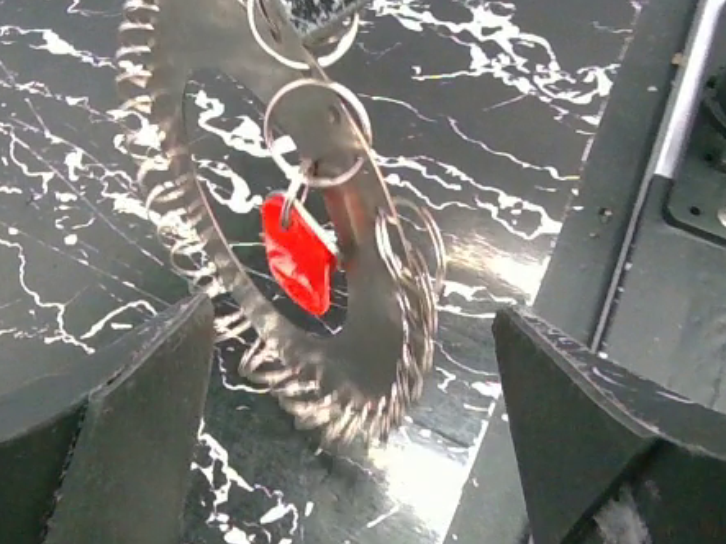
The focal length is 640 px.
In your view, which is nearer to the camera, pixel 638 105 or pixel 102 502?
pixel 102 502

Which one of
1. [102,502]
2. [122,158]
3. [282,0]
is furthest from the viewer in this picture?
[122,158]

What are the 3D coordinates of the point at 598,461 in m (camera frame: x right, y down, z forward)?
(0.029, 0.023, 0.080)

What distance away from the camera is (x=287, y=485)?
31.8cm

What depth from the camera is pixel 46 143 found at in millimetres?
397

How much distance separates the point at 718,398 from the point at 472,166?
184 mm

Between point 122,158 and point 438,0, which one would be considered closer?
point 122,158

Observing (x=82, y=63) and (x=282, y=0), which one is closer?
(x=282, y=0)

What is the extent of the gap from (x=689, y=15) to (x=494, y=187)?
220 mm

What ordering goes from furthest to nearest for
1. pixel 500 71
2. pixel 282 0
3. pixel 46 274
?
pixel 500 71, pixel 46 274, pixel 282 0

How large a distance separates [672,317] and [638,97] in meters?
0.158

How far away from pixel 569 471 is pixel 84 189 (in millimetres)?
361

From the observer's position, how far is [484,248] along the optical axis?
14.46 inches

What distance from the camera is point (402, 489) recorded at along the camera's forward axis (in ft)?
1.042

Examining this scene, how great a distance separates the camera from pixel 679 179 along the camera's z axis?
1.231 feet

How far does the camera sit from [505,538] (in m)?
0.312

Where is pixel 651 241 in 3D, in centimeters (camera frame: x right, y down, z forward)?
(16.7, -1.8, 36.7)

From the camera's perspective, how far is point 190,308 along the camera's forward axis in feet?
0.458

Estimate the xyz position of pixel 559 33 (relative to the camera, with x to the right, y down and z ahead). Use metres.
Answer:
(0.136, -0.164, 0.430)

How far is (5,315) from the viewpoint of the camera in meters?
0.353

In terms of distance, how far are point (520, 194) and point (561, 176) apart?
1.15 inches

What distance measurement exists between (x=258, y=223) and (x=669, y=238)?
9.43 inches

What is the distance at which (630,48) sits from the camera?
0.429 metres
